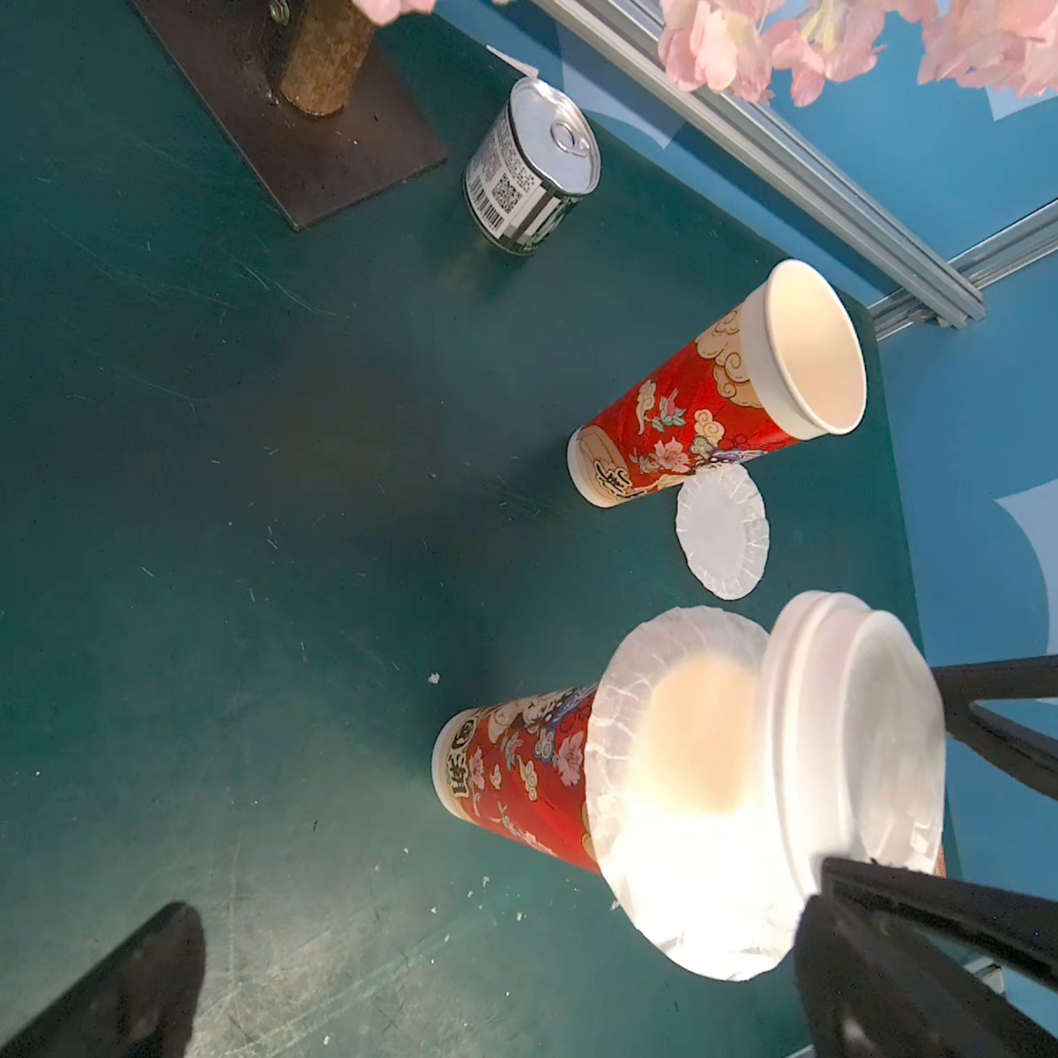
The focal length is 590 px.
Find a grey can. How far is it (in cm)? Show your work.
Pixel: (535, 167)
Endpoints: (483, 142), (579, 198)
Size in pixels = √((579 - 483)² + (198 - 142)²) = 111 px
Physical size ≈ 7.2 cm
Distance from the camera = focal length × physical size / size in pixels = 590 × 7.2 / 111 = 38.3 cm
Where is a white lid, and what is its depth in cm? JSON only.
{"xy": [723, 516], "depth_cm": 50.7}
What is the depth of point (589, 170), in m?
0.399
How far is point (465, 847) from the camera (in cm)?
33.6
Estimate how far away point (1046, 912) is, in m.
0.123
